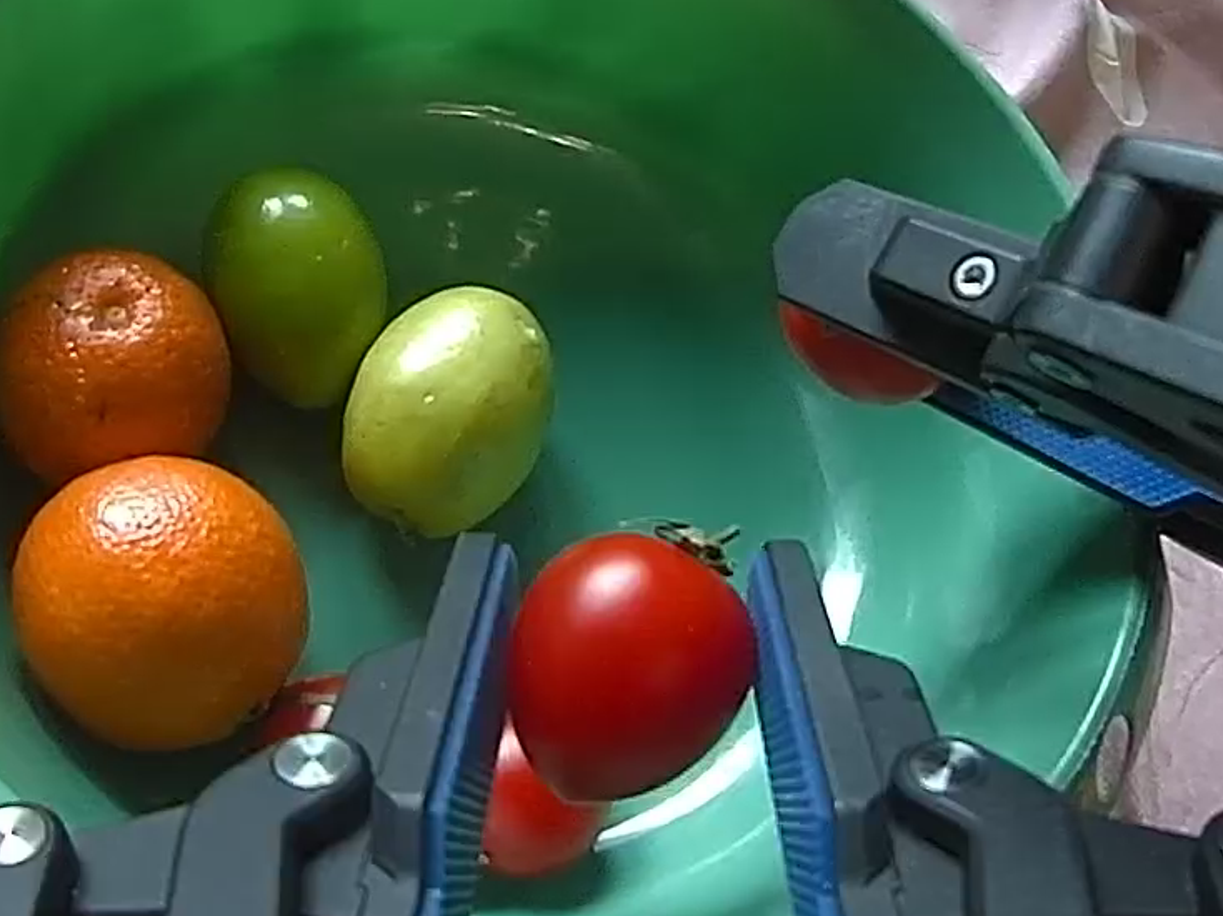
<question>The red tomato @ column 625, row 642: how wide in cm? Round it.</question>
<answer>3 cm</answer>
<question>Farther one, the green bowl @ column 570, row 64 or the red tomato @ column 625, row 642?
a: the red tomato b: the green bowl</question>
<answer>b: the green bowl</answer>
